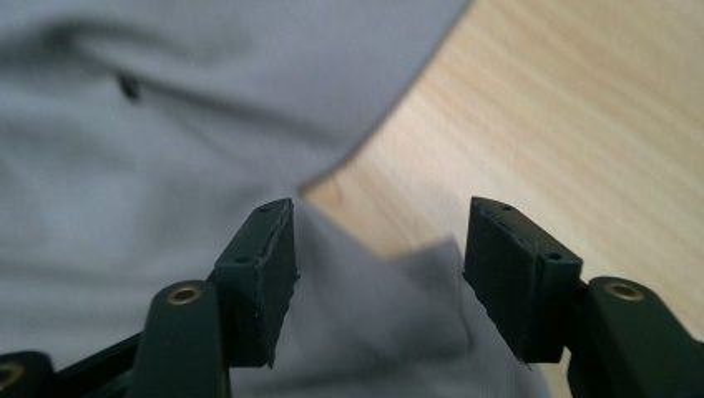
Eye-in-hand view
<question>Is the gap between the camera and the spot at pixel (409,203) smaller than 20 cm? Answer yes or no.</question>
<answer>yes</answer>
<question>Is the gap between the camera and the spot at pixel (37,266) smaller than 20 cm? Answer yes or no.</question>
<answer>yes</answer>
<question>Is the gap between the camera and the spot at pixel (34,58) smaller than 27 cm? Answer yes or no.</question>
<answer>yes</answer>
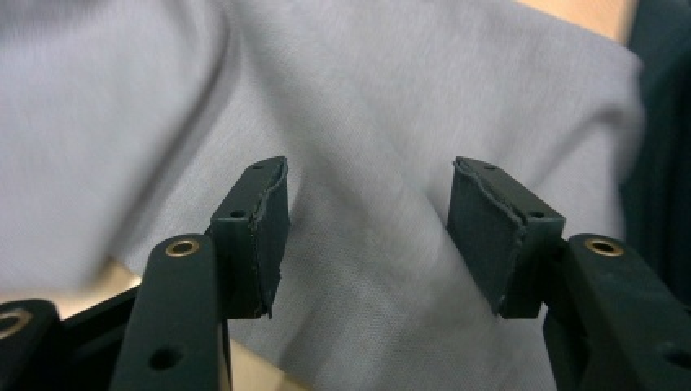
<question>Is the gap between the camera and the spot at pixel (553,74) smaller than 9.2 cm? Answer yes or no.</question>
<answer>no</answer>
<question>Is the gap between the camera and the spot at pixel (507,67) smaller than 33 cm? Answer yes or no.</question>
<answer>yes</answer>
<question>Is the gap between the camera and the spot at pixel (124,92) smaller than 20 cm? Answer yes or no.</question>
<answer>yes</answer>
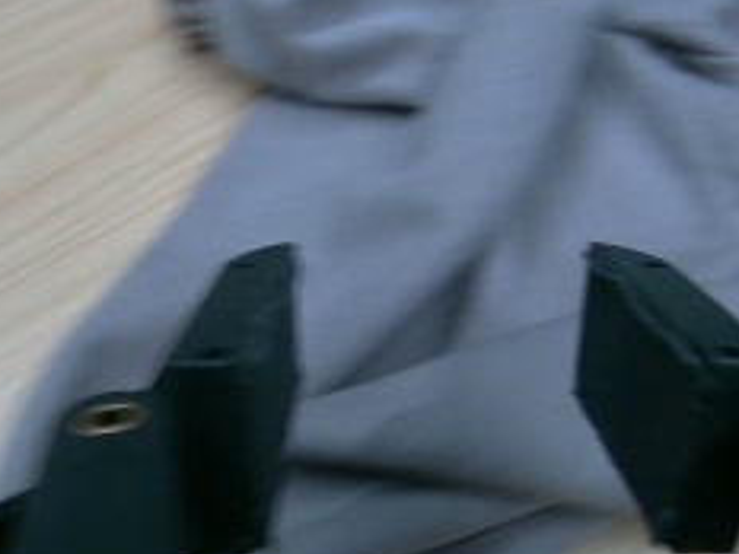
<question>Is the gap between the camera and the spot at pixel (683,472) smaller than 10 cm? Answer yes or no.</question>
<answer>yes</answer>
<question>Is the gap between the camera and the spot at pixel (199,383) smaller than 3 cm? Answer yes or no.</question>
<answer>no</answer>
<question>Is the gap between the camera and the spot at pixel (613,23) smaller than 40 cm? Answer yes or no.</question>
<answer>yes</answer>
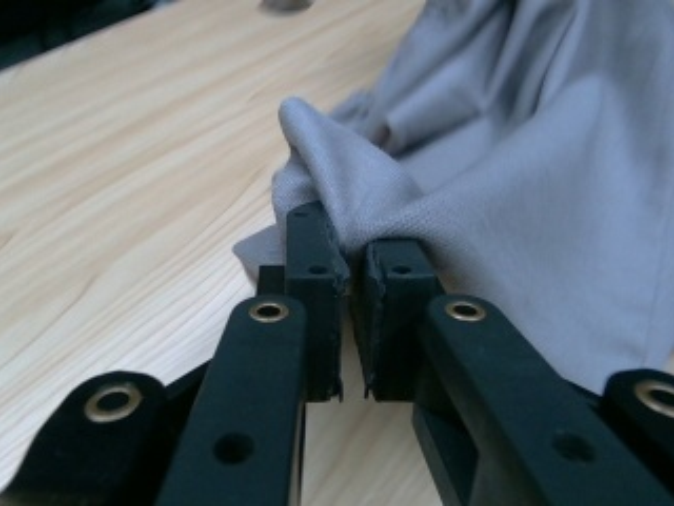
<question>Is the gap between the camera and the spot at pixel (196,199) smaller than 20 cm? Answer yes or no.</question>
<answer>no</answer>
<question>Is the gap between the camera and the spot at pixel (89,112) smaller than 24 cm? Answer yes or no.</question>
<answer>no</answer>
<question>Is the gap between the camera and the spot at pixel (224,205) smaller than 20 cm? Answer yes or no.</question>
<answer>no</answer>
